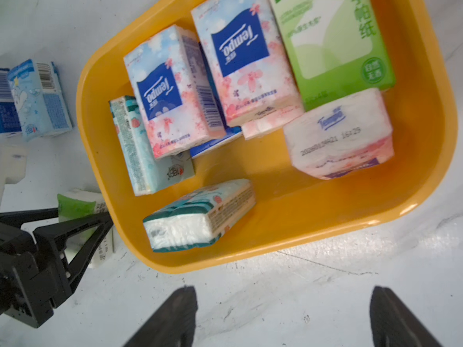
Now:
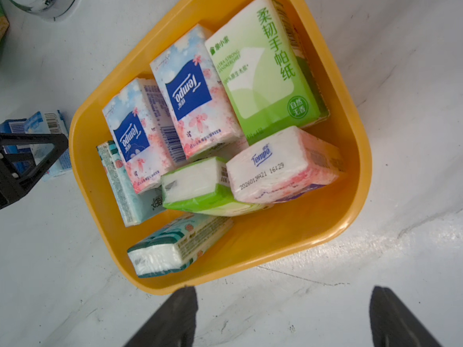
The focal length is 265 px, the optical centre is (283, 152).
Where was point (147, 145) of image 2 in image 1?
[179, 103]
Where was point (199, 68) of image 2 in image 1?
[257, 18]
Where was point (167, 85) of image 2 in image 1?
[214, 35]
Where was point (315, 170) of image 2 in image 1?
[390, 141]
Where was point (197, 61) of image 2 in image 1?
[255, 11]
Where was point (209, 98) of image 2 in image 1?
[266, 53]
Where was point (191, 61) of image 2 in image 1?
[247, 10]
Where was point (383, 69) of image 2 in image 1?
[445, 48]
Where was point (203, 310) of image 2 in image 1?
[206, 298]
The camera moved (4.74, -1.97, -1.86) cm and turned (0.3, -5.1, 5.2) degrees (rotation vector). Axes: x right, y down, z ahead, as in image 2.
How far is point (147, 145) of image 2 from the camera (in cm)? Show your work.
Same point in image 1: (179, 103)
Lens distortion: small
With the camera's turn undone = (179, 103) rotated by (-0.3, 5.1, -5.2) degrees = (202, 114)
Shift in x = 202 - 147 = 55 px
Pixels from centre = 202 - 283 = -81 px
Depth = (focal length * move right - pixels from centre * move ahead) / shift = (265 * 4.74 - (-81) * (-1.86)) / 55 = (1256.1 - 150.66) / 55 = 1105.44 / 55 = 20.1 cm
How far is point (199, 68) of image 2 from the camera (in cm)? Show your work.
Same point in image 1: (257, 18)
Lens distortion: small, but non-square pixels can throw off triangulation
Estimated depth ≈ 17.5 cm
